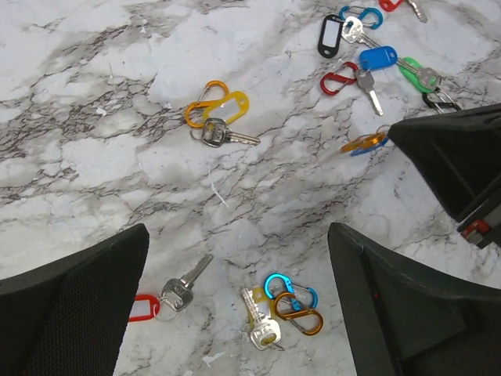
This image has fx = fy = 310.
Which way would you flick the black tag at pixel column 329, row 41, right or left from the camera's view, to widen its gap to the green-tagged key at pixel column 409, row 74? left
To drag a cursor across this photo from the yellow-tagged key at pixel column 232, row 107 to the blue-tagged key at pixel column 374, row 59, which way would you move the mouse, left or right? right
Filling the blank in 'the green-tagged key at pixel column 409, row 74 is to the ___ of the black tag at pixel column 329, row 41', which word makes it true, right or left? right
